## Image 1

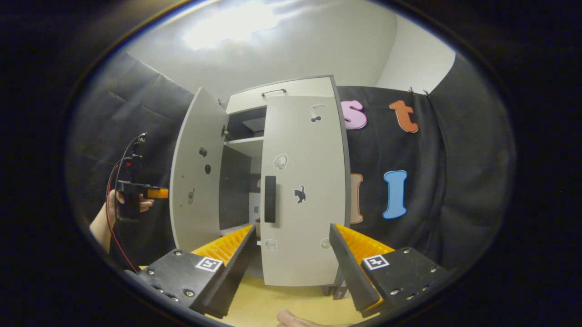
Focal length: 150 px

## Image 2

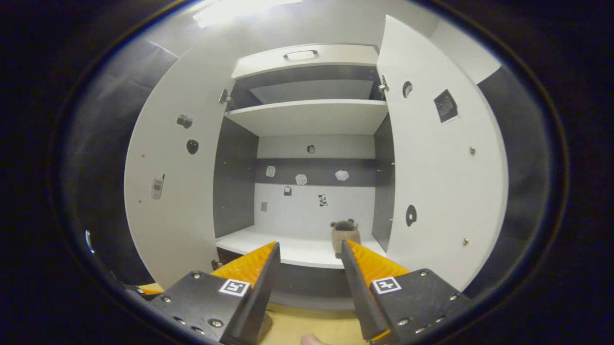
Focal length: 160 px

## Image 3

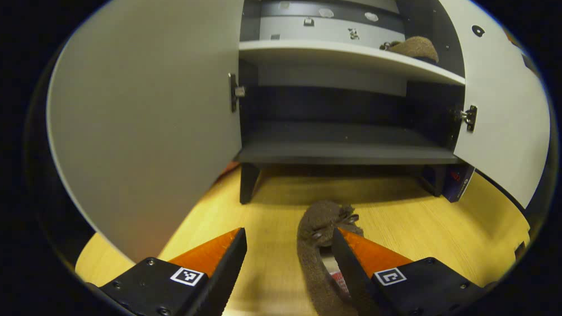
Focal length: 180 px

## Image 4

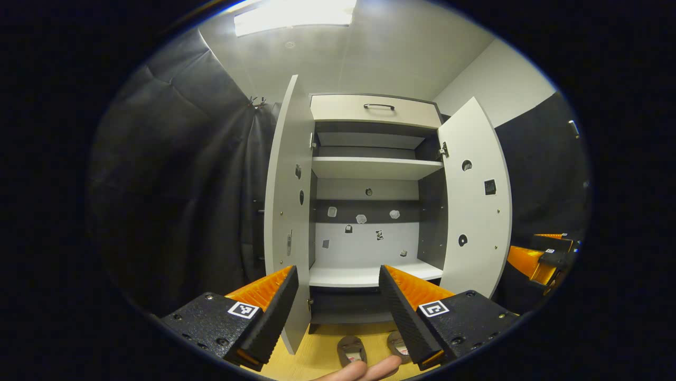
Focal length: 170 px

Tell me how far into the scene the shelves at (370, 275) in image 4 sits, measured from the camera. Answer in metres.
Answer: 0.533m
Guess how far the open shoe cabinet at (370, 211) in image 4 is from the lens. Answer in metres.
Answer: 0.728m
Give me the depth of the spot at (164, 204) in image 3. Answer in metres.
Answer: 0.109m
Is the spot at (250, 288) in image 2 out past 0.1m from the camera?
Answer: no
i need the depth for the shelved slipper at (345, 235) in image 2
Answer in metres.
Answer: 0.339m
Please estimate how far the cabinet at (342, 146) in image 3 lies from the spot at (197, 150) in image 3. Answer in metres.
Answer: 0.238m
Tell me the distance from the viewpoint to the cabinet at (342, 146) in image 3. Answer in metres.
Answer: 0.302m
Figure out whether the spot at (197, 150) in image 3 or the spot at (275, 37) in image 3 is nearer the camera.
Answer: the spot at (197, 150) in image 3
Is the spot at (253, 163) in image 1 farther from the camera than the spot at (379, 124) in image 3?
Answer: yes
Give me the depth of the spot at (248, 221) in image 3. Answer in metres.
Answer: 0.289m
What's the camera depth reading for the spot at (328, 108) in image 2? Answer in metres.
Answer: 0.403m
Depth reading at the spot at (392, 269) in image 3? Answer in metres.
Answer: 0.061m
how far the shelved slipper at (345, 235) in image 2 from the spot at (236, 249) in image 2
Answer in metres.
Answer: 0.301m
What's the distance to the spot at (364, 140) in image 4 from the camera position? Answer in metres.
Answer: 0.685m
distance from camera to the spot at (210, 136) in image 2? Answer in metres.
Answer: 0.370m
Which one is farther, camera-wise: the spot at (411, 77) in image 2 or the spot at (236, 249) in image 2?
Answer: the spot at (236, 249) in image 2
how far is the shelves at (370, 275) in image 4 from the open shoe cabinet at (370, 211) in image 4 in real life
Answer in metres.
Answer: 0.311m
